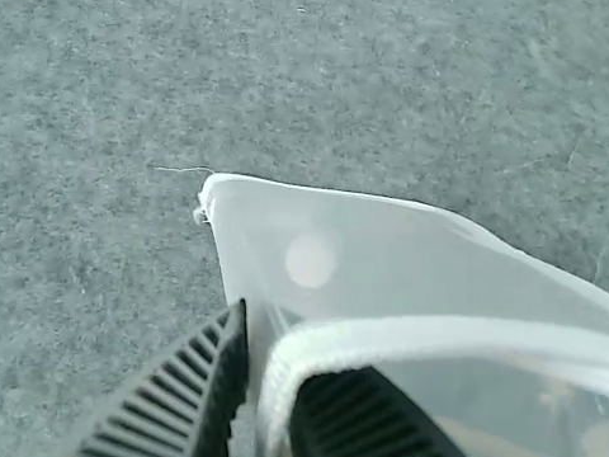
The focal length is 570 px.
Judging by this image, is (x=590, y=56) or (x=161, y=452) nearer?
(x=161, y=452)

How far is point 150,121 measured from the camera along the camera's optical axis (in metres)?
0.352

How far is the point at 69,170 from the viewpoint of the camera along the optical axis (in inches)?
13.06

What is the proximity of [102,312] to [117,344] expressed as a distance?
19 millimetres

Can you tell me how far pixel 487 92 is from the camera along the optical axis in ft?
1.259

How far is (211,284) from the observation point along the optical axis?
0.314 meters

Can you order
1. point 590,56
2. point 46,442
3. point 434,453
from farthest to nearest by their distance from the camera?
point 590,56
point 46,442
point 434,453

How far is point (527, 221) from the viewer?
14.03 inches

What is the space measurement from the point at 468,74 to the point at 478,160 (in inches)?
2.44

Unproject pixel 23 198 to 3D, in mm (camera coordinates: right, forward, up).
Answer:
(-156, 322, 16)

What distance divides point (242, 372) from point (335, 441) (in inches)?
1.54

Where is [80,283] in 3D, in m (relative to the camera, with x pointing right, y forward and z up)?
(-0.119, 0.306, -0.030)

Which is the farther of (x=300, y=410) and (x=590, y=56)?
(x=590, y=56)

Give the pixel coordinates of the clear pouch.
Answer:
(412, 267)

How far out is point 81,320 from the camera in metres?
0.299

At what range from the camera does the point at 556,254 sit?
1.154 feet

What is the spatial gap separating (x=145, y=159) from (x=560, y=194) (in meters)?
0.257

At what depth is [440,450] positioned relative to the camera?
0.085 m
